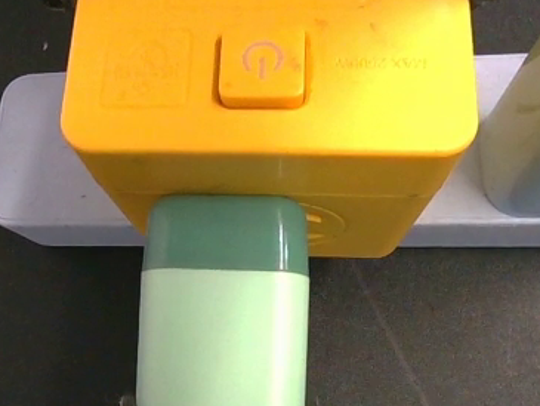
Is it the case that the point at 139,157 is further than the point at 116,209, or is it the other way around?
the point at 116,209

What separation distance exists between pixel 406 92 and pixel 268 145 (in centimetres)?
2.0

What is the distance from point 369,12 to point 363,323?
0.091 metres

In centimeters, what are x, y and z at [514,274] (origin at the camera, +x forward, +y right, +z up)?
(15.9, 6.4, -1.9)

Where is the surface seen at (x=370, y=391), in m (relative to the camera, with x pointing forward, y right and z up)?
(0.149, 0.026, -0.048)

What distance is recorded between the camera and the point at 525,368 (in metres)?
0.150

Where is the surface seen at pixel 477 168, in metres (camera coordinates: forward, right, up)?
(0.143, 0.049, 0.008)

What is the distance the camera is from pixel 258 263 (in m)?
0.089

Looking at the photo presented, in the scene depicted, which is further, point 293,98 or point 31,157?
point 31,157

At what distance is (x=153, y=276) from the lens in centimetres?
8.8

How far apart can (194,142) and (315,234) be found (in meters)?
0.039

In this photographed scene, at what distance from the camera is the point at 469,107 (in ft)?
0.270

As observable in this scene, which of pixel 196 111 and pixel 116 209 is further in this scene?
pixel 116 209

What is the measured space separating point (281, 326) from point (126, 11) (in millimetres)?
53

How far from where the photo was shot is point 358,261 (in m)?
0.162

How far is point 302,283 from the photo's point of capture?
91 millimetres

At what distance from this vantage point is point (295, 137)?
81 mm

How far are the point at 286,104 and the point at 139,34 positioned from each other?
2.5 cm

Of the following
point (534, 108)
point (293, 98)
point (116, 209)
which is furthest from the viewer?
point (116, 209)

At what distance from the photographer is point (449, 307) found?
6.14 inches

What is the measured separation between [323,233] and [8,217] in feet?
0.270

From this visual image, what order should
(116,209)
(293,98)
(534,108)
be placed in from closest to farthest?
(293,98) → (534,108) → (116,209)

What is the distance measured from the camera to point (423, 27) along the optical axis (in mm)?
86
